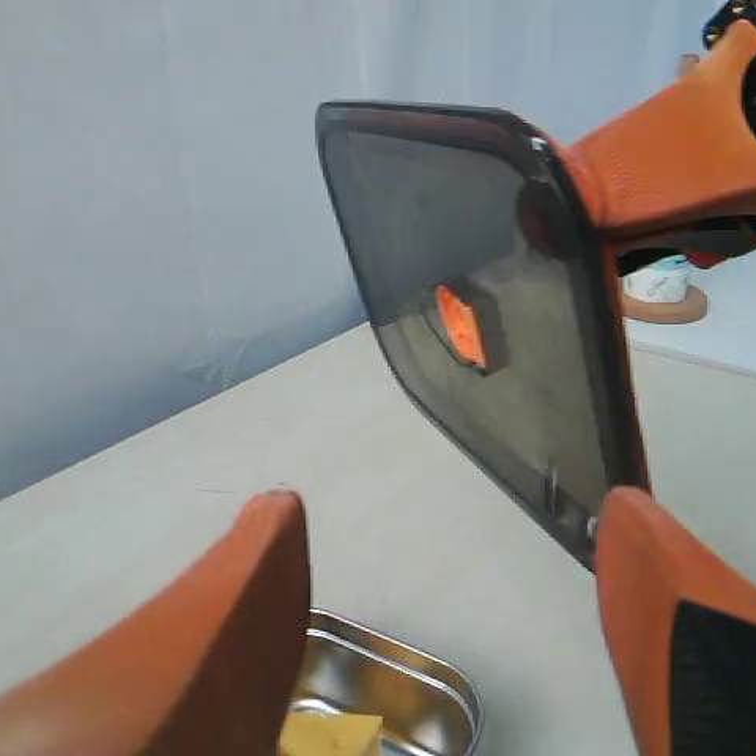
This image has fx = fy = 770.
### To point the jaws dead-on at the yellow cheese near (x=309, y=733), how much should they move horizontally and vertically in the gripper frame, in centimetres?
7.4 cm to the left, then 26.9 cm down.

### How deep is the yellow cheese near (x=309, y=733) relative to the fingertips, in the gripper's pointing direction, in centimetres?
Approximately 21.7 cm.

